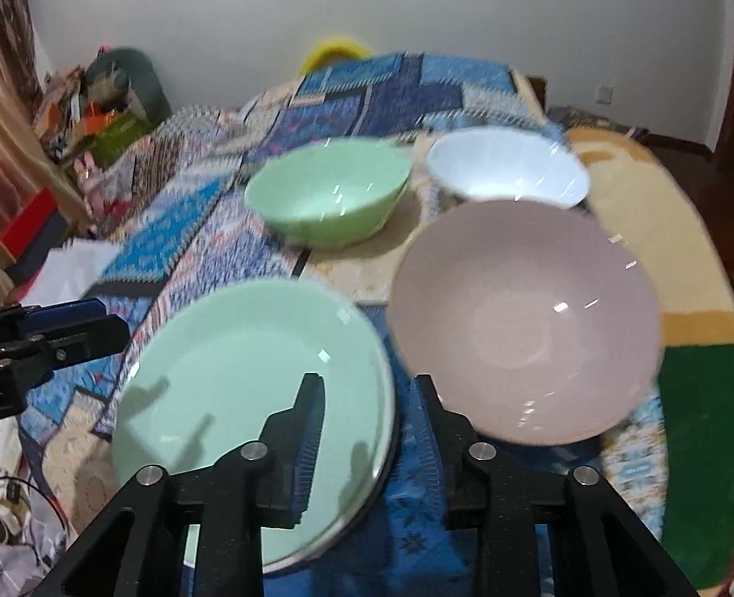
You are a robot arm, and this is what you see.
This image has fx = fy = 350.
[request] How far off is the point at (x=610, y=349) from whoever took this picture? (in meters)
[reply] 0.164 meters or so.
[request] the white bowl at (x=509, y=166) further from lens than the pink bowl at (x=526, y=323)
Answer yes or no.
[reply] Yes.
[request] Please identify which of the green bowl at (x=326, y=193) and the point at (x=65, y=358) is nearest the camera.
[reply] Going with the point at (x=65, y=358).
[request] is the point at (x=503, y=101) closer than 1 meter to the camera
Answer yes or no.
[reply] Yes.
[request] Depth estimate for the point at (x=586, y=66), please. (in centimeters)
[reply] About 109.2 centimeters.
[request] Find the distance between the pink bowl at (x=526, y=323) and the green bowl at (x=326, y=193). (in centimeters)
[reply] Roughly 22.6 centimeters in a straight line.
